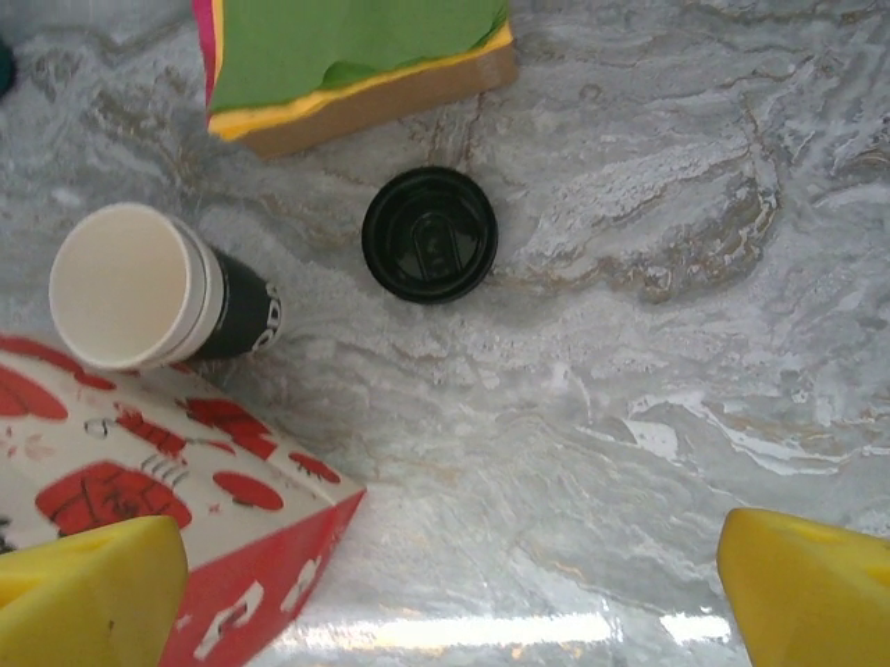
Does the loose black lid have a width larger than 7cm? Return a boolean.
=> True
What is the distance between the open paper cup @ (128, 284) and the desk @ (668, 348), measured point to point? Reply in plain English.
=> That's roughly 32.1cm.
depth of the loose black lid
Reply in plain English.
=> I'd say 36.9cm.
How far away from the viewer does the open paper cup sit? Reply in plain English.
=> That's 29.7cm.
